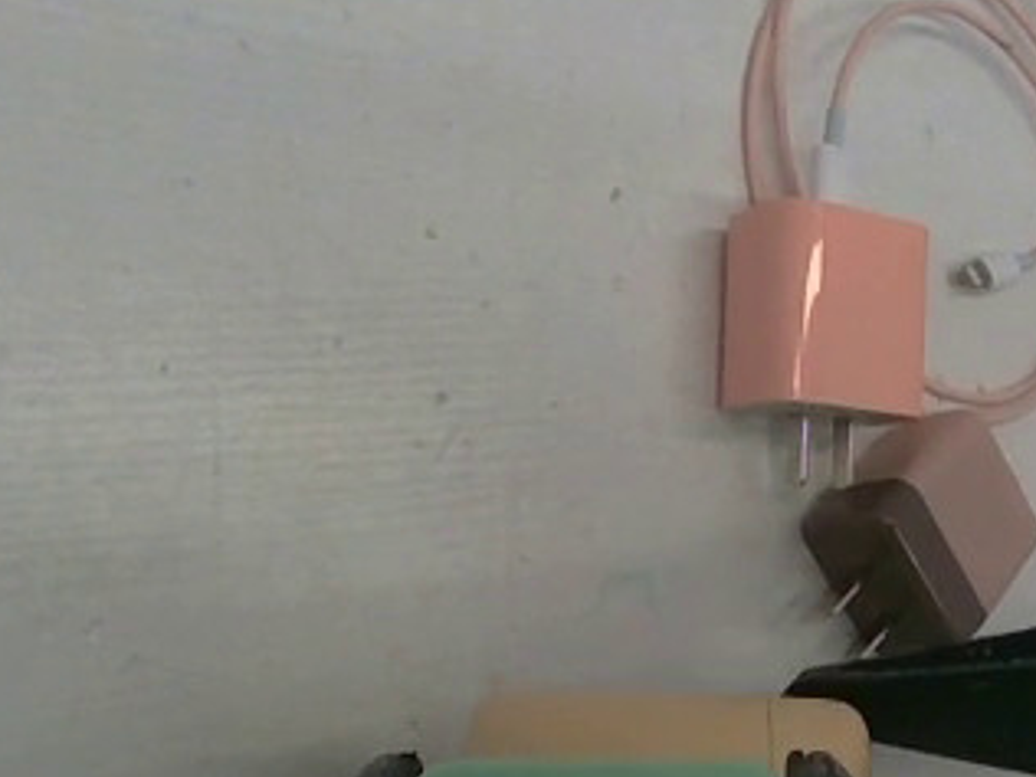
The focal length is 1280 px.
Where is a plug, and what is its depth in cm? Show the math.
Pixel: (919, 545)
Endpoints: (831, 586), (1019, 485)
Apparent span = √((1019 - 831)² + (586 - 485)²) = 213 px
Real span ≈ 4.9 cm
Distance from the camera = focal length · real span / apparent span = 1280 · 4.9 / 213 = 29.4 cm
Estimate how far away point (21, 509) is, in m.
0.20
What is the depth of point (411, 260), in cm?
23.6
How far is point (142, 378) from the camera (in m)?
0.21
